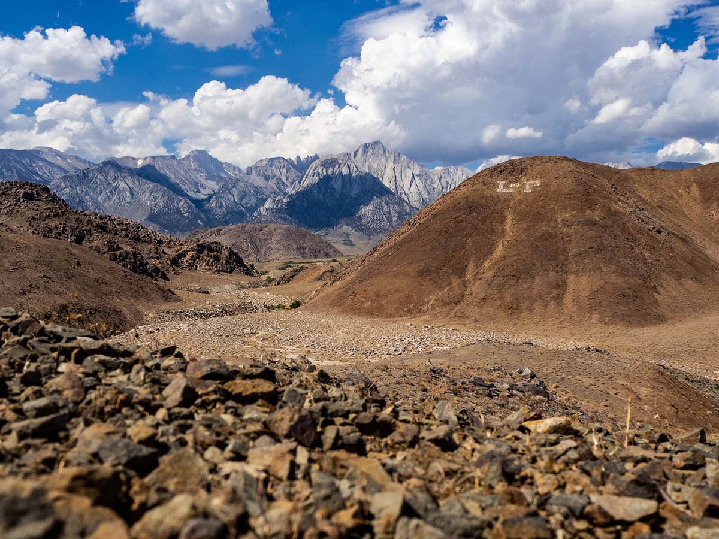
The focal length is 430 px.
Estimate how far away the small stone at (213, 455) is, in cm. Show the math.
Opposite edges: (202, 455), (224, 455)
True span ~ 27.6 cm
Span in pixels = 224 - 202 = 22 px
Distance = focal length * true span / span in pixels = 430 * 27.6 / 22 = 539.5 cm
